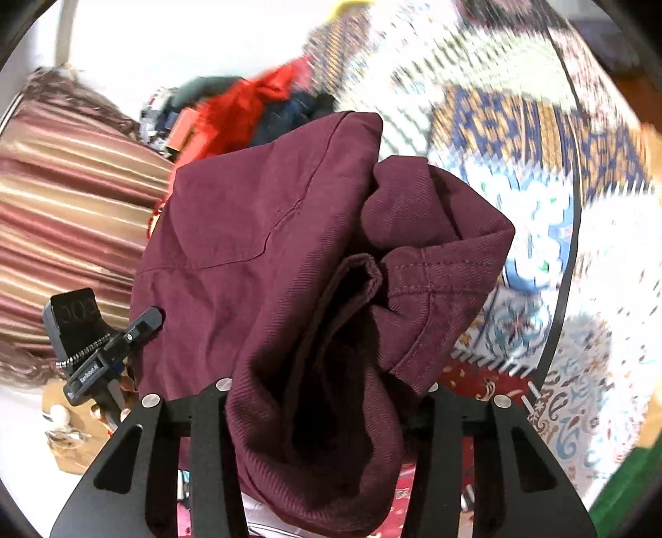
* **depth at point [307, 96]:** 12.7 in
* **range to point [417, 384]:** 3.1 in
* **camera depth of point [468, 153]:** 8.3 in
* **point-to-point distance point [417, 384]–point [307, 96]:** 15.7 in
